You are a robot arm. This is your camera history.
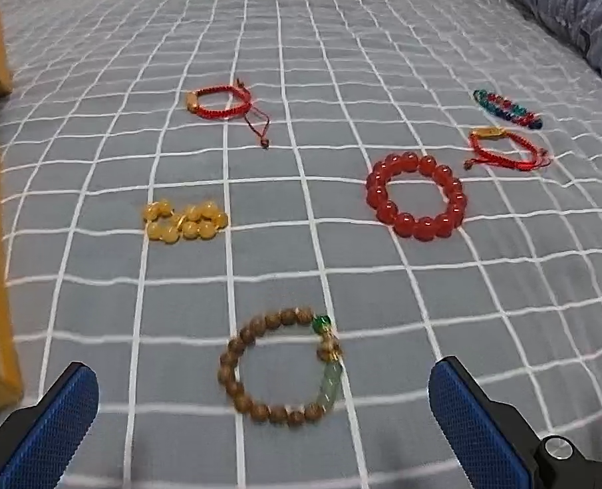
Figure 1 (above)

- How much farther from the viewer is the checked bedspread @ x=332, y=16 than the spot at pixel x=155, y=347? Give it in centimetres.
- About 36.2 centimeters.
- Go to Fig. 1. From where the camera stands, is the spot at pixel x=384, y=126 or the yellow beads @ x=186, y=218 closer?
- Closer: the yellow beads @ x=186, y=218
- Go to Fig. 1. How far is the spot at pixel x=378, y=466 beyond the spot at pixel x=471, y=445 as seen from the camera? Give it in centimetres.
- By about 6.5 centimeters.
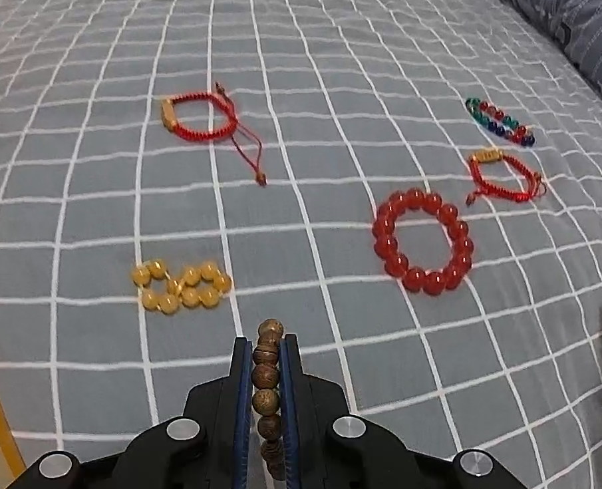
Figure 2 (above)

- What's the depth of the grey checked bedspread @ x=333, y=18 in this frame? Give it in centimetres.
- It's 45.5 centimeters away.
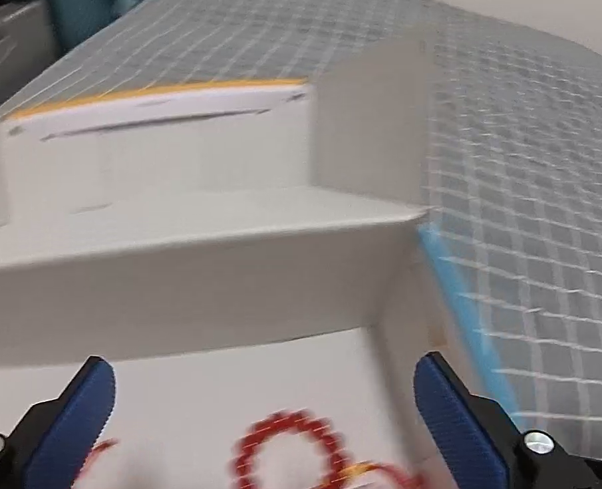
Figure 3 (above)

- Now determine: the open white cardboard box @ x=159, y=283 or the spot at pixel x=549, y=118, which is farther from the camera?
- The spot at pixel x=549, y=118 is farther.
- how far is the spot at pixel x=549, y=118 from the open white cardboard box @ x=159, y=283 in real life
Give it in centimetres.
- They're about 74.7 centimeters apart.
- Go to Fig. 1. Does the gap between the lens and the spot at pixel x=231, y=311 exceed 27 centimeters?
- no
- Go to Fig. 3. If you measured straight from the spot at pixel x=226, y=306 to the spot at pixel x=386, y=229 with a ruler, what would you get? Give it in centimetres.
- Around 10.6 centimeters, point to point.
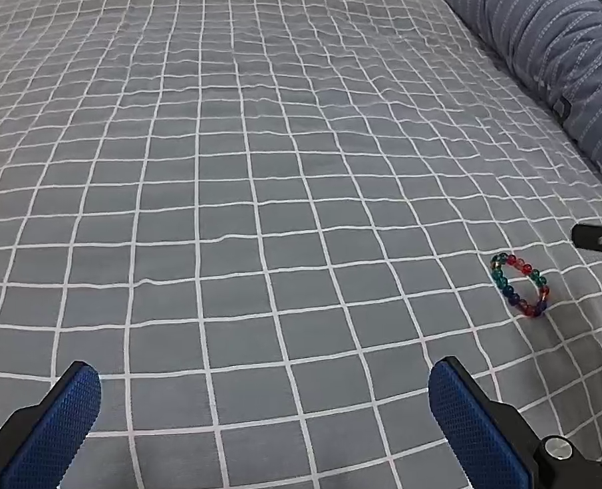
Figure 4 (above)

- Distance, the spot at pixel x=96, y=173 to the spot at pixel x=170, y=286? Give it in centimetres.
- Best guess: 14.9 centimeters.
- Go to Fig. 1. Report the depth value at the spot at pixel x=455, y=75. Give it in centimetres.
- It's about 41.9 centimeters away.
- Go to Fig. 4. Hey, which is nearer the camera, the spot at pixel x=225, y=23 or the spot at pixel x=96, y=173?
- I'd say the spot at pixel x=96, y=173.
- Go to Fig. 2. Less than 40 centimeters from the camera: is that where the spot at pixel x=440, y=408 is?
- yes
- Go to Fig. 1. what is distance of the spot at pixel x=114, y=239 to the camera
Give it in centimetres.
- Looks like 22.4 centimeters.
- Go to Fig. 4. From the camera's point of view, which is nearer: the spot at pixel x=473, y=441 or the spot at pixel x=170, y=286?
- That's the spot at pixel x=473, y=441.
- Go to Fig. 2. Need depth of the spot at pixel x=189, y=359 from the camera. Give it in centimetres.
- The depth is 18.9 centimeters.
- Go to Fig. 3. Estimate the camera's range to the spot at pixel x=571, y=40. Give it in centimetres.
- Close to 86.7 centimeters.
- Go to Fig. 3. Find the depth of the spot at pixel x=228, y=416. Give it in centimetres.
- That's 25.5 centimeters.
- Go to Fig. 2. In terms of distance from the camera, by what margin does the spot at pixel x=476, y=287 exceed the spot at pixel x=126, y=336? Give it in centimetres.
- 5.5 centimeters behind.
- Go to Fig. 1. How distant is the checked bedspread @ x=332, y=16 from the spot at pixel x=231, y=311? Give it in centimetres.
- approx 51.5 centimeters
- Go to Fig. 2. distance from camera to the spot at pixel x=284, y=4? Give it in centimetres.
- Around 46.1 centimeters.
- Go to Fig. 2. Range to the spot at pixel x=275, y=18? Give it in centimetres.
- I'd say 42.6 centimeters.
